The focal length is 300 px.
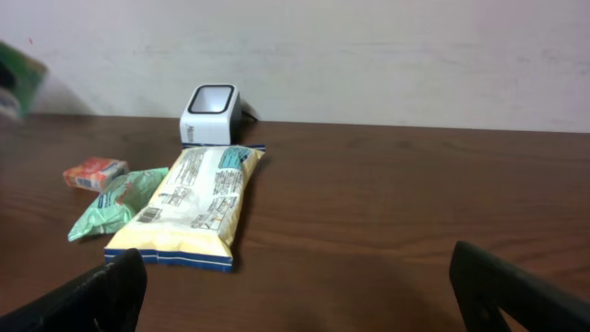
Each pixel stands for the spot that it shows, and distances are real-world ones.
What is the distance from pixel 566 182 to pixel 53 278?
63.0 cm

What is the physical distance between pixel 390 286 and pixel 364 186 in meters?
0.160

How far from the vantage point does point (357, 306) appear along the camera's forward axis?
10.23 inches

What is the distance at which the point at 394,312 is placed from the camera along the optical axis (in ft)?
0.833

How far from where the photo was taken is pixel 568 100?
0.503 m

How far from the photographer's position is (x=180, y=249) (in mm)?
292

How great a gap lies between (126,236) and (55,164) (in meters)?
0.320

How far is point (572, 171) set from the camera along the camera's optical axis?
42.6cm

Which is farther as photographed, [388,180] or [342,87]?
[342,87]

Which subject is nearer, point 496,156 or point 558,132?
point 496,156

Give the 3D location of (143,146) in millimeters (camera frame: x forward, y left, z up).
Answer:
(548, 274, 34)

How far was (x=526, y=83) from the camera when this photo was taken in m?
0.502

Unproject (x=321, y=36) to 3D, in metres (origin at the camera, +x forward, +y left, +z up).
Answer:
(0.521, -0.051, 0.224)

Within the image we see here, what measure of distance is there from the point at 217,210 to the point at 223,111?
0.739ft

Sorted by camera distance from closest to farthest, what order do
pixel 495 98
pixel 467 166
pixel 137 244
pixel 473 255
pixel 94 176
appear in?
pixel 473 255 → pixel 137 244 → pixel 94 176 → pixel 467 166 → pixel 495 98

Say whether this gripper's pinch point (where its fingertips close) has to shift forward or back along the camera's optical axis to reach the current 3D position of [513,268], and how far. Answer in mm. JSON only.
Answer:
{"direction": "back", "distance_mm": 22}

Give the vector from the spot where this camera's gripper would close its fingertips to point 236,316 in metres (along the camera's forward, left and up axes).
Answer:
(0.162, 0.048, -0.097)

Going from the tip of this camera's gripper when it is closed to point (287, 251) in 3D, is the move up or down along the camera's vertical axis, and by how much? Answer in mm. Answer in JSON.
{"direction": "down", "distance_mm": 57}

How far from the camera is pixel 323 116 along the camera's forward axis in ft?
1.964

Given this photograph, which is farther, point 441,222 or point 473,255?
point 441,222

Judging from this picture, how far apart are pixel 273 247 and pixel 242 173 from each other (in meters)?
0.106

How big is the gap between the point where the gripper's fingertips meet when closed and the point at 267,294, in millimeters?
200

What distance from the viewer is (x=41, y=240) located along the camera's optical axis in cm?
34.6

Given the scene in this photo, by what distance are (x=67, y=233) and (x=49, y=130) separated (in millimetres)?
405

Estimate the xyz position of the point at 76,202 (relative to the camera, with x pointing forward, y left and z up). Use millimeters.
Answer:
(407, 297, -52)

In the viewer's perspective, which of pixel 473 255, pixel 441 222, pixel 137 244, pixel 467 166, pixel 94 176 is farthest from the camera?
pixel 467 166

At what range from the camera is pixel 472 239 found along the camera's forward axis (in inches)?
12.60
